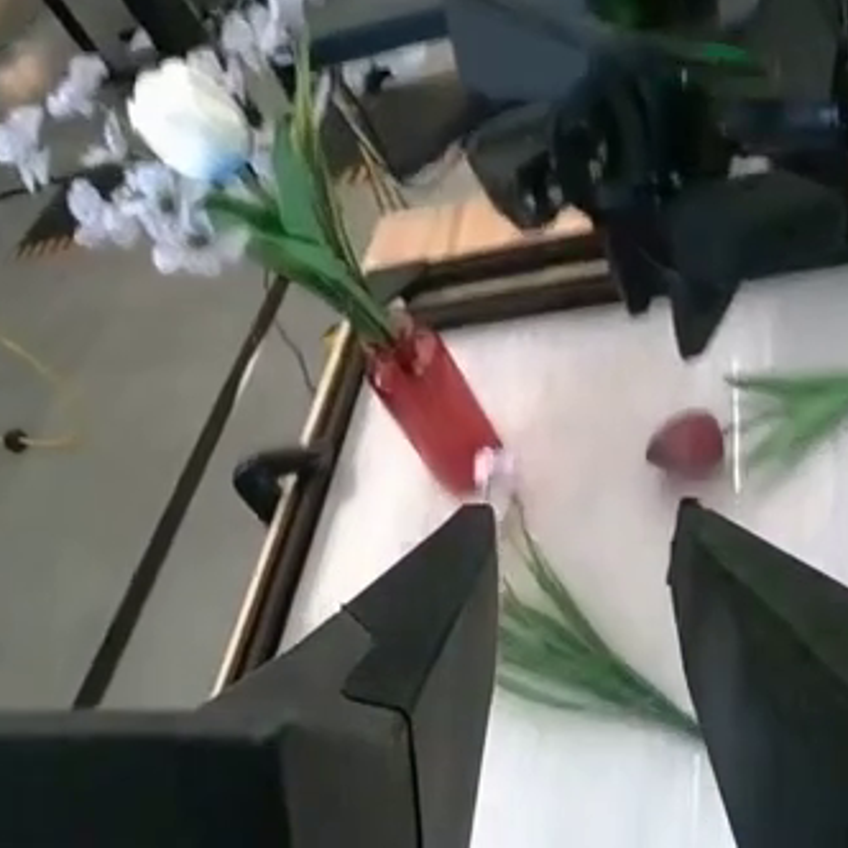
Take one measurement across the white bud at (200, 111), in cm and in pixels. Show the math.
Physical size ≈ 3.6 cm
Edge pixels: (158, 154), (225, 87)
Size in the image = √((225 - 158)² + (154 - 87)²) = 95 px
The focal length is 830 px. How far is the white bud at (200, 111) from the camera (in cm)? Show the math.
Distance = focal length · physical size / size in the image = 830 · 3.6 / 95 = 31.5 cm
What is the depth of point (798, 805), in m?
0.070
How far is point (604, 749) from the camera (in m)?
0.418
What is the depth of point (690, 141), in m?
0.351
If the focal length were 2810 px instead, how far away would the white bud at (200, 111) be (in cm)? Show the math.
Distance = focal length · physical size / size in the image = 2810 · 3.6 / 95 = 106.5 cm
